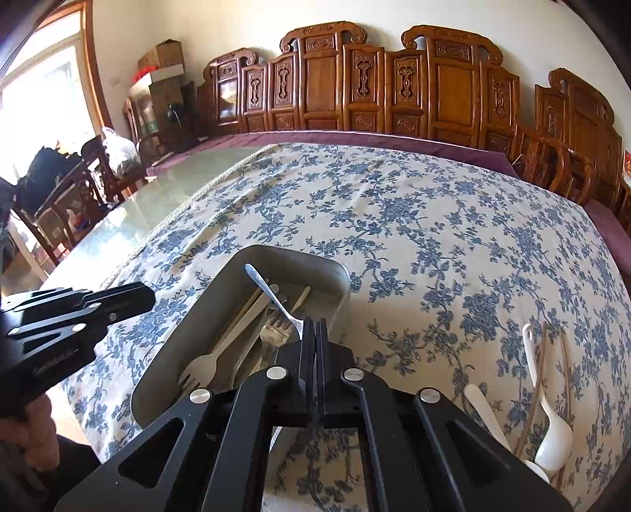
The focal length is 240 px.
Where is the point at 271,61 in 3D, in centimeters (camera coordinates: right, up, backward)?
(-25.8, 125.5, -107.8)

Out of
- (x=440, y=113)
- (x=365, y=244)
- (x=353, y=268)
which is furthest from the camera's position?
(x=440, y=113)

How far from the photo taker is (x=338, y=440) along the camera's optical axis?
154 mm

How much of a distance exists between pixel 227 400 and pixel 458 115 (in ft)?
4.28

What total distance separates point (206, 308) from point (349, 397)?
18.0cm

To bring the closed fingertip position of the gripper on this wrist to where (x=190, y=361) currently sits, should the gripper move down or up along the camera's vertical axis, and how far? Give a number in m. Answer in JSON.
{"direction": "down", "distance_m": 0.054}

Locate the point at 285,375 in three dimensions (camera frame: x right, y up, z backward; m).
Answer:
(-0.010, -0.037, -0.077)

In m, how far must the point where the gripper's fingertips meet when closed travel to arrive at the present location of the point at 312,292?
0.13

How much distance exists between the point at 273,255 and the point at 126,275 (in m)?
0.29

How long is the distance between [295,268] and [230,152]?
0.66 m

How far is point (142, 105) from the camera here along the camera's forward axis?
3.879 feet

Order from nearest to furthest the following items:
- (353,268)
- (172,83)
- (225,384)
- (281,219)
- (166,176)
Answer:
1. (225,384)
2. (353,268)
3. (281,219)
4. (166,176)
5. (172,83)

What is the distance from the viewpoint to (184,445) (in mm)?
44

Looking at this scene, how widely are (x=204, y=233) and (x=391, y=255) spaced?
0.29 meters

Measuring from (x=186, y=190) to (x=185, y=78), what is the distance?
173.4 cm

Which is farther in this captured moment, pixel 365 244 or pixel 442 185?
pixel 442 185

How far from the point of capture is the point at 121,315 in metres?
0.12

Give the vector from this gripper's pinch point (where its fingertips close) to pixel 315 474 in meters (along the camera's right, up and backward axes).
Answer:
(0.000, -0.123, -0.005)

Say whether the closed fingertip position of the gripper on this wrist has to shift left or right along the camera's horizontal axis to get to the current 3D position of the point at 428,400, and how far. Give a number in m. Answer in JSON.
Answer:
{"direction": "right", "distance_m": 0.035}

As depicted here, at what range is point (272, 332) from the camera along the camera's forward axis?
0.21m

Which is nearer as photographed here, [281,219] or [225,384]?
[225,384]

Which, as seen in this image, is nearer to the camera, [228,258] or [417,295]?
[417,295]

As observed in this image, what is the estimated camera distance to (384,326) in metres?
0.22

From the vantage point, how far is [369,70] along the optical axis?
3.009ft

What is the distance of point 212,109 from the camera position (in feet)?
4.67

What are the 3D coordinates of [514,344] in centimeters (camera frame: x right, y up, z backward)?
(20.9, -8.2, -17.9)

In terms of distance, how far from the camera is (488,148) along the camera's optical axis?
0.85m
